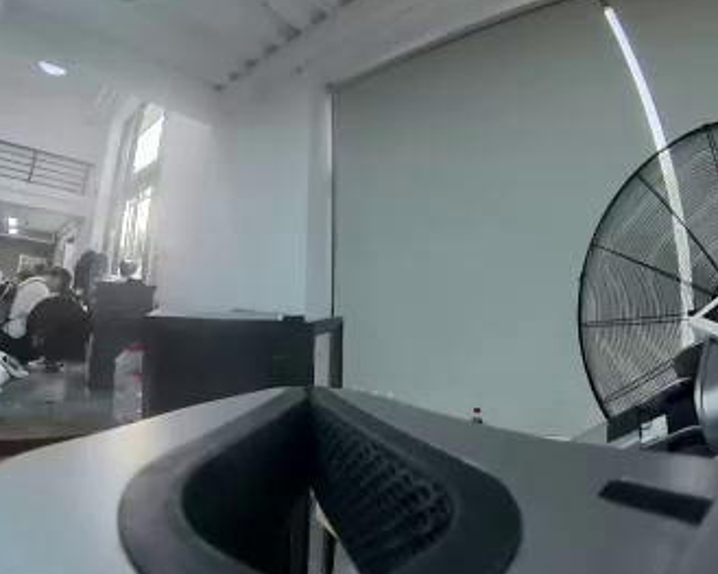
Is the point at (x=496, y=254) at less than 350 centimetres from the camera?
yes

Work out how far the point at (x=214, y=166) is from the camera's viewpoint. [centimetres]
Maybe 277.6 centimetres.

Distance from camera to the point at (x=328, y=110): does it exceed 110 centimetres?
yes

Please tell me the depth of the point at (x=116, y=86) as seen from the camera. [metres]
About 1.937 metres.

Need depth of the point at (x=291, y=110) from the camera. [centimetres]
Around 225.7 centimetres.

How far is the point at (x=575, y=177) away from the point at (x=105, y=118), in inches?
About 300.8 inches apart.

